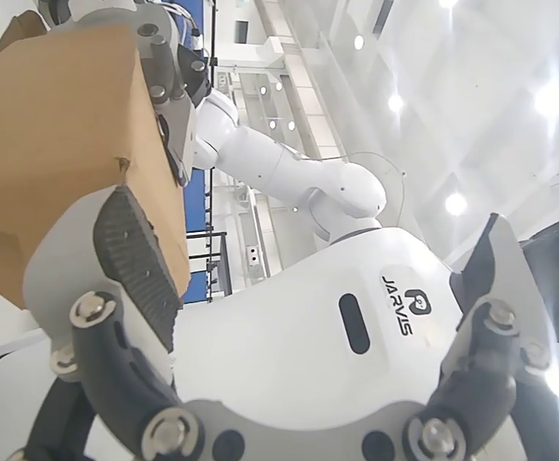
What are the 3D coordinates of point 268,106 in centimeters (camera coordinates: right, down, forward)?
(-22.2, -250.6, 699.8)

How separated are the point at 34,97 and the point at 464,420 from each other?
0.552ft

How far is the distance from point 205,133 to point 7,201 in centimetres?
40.3

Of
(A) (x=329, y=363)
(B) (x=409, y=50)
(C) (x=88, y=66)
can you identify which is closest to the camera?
(C) (x=88, y=66)

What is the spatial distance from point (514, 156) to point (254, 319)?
4.691 metres

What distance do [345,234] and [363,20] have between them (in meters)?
6.339

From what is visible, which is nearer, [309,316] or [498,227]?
[498,227]

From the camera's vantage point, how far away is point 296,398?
1.294 ft

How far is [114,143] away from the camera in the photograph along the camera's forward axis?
11.5cm

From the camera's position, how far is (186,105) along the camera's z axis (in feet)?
0.624

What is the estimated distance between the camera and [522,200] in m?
3.999

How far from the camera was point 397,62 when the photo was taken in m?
5.168

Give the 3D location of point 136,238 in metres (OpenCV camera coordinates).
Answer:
(-0.041, 0.002, 0.106)

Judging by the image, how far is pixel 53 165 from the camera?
0.110m

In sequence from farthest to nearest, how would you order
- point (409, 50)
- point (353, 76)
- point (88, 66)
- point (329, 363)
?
point (353, 76) → point (409, 50) → point (329, 363) → point (88, 66)

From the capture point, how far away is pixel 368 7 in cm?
542.3

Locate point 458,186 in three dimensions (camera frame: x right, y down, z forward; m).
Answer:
(2.496, -0.600, 4.682)

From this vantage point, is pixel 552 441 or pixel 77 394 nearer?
pixel 552 441

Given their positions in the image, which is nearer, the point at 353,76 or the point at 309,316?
the point at 309,316

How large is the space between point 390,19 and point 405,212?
3069mm

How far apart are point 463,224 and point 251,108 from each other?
451.0 cm

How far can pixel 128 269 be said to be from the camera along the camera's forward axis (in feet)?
0.318

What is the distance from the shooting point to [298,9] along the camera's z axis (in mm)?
6879
